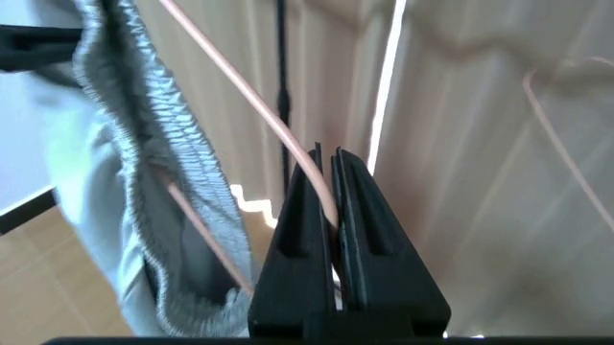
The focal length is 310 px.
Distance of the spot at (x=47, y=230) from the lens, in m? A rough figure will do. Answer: 1.4 meters
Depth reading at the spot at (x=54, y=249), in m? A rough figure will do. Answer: 1.4 meters
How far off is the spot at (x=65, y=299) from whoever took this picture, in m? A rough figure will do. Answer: 1.2 meters
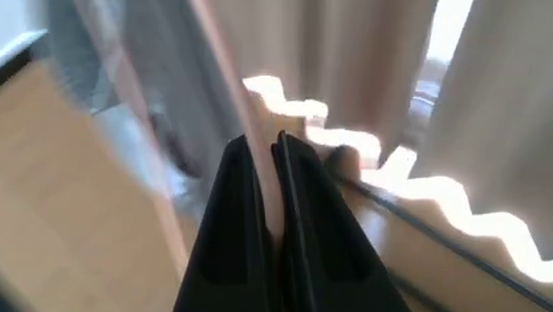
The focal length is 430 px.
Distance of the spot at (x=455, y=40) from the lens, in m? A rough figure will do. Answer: 0.8 meters
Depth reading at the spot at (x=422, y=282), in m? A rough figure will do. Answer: 1.1 meters
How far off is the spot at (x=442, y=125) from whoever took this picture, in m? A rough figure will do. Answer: 1.0 meters
